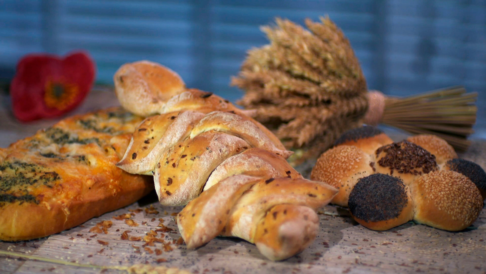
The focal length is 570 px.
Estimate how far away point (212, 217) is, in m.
0.49
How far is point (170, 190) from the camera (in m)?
0.53
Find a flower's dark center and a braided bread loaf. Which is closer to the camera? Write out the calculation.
Flower's dark center: pixel (60, 94), depth ≈ 86.1 cm
Braided bread loaf: pixel (217, 164), depth ≈ 53.2 cm
Comparison: 53.2 < 86.1
Closer to the camera: braided bread loaf
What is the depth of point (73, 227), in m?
0.55
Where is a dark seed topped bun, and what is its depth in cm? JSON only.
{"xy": [407, 158], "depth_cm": 58.3}
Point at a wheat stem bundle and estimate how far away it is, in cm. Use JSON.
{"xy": [435, 115], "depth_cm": 74.8}
